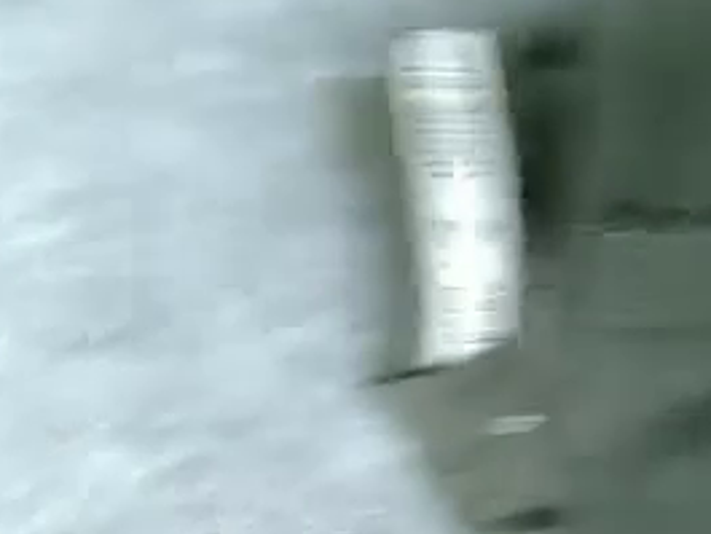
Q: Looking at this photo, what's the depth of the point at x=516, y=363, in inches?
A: 9.4
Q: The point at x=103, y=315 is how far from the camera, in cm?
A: 24.5
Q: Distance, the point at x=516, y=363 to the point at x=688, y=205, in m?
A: 0.044
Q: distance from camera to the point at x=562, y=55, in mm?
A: 238
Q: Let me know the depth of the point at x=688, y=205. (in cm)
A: 23.5
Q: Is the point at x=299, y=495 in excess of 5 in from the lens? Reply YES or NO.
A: YES
